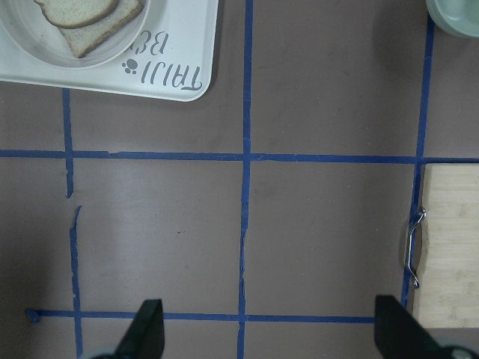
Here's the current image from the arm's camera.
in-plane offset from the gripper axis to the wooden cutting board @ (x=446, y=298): Right 27.8 centimeters, then down 14.7 centimeters.
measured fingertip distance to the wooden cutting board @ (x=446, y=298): 44.7 centimeters.
